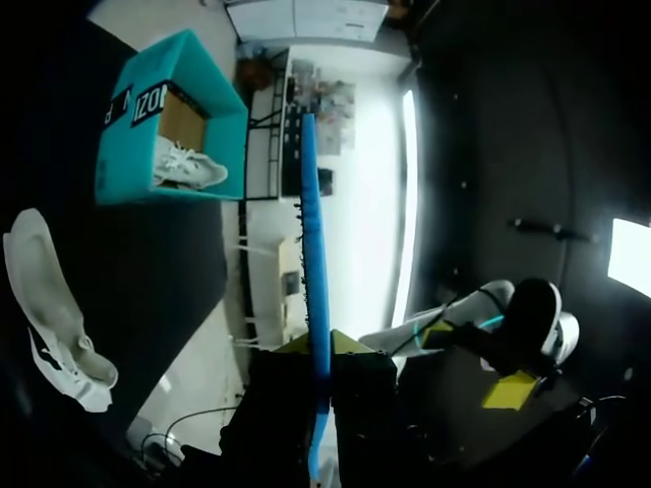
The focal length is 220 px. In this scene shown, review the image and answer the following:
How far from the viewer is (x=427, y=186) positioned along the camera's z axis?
9.001 ft

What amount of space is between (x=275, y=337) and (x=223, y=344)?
1.013 meters

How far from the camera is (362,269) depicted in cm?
322.0

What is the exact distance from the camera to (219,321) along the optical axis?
87.97 inches

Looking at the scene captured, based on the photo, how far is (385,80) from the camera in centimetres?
272.2

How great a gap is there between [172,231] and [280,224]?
259.3 cm

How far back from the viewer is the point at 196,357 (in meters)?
1.607

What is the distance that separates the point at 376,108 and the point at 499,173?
2092 millimetres

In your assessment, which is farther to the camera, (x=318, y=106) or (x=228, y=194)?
(x=318, y=106)

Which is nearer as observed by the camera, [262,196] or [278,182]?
[278,182]

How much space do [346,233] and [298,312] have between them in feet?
4.693

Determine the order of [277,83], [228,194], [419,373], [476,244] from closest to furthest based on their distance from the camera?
[228,194], [476,244], [277,83], [419,373]

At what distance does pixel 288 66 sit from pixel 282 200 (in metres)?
2.005

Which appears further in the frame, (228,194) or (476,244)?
(476,244)

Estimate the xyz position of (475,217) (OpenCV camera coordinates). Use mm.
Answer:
(2001, -434, 2349)

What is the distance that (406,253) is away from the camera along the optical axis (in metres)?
2.860

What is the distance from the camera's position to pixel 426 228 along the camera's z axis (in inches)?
113.48

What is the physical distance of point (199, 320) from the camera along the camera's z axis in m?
0.573

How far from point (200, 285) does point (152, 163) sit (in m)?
0.509

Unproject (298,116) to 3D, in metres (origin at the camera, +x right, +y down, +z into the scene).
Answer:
(-0.353, -1.724, 2.386)

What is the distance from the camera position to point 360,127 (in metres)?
2.837

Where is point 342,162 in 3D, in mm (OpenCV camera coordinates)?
(235, -1250, 2894)

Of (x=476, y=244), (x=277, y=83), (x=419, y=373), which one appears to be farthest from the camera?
(x=419, y=373)
